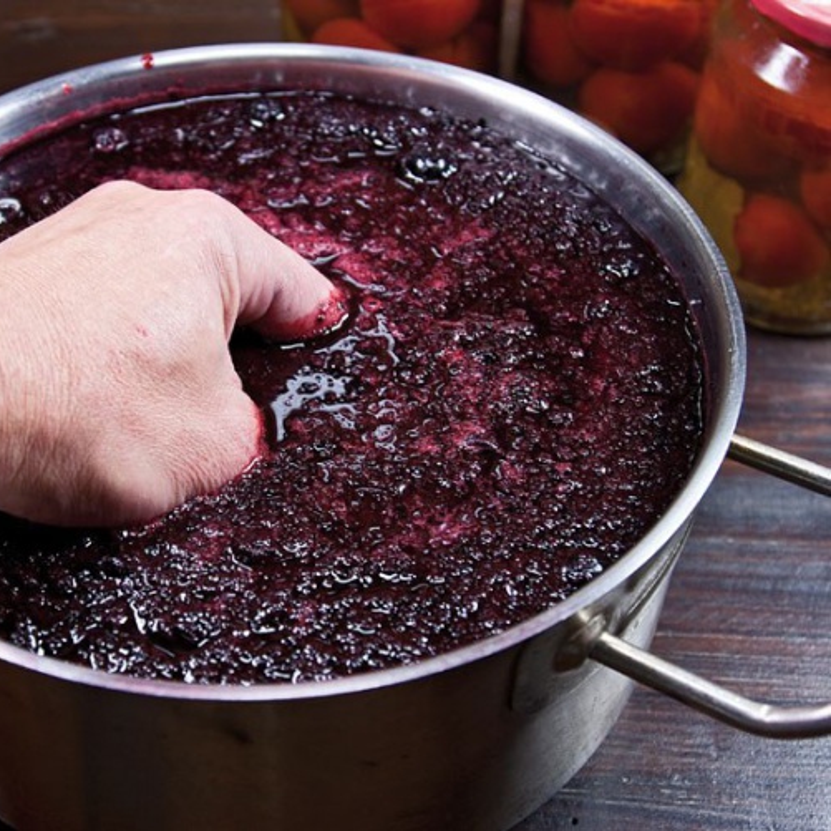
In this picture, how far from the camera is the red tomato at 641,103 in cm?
82.2
